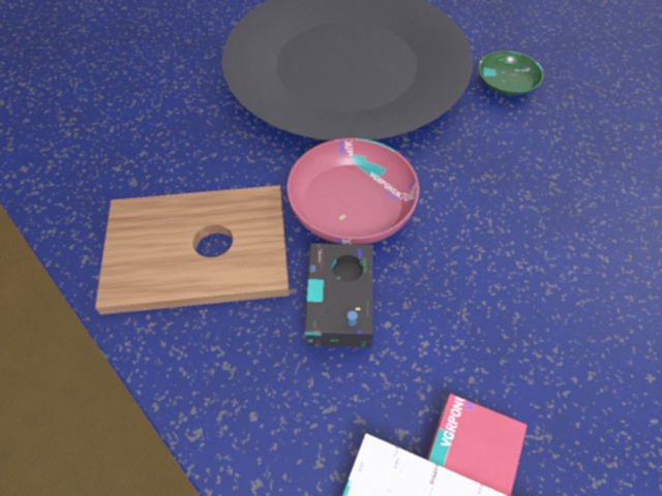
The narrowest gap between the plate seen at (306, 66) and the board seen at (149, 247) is 58 mm.
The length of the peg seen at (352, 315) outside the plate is 10 mm.
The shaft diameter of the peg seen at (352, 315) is 7 mm.
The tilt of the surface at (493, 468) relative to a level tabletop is 0°.
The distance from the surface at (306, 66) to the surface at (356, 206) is 196 mm.
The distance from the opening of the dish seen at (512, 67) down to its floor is 10 mm.
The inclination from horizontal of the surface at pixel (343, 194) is 0°.
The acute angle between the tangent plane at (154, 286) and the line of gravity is 90°.
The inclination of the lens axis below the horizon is 56°.
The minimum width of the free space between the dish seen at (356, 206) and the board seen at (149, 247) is 10 mm.
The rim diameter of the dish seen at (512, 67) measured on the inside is 62 mm.
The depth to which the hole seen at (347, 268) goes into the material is 10 mm.
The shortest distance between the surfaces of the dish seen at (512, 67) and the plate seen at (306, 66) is 9 mm.
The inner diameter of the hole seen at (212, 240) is 33 mm.
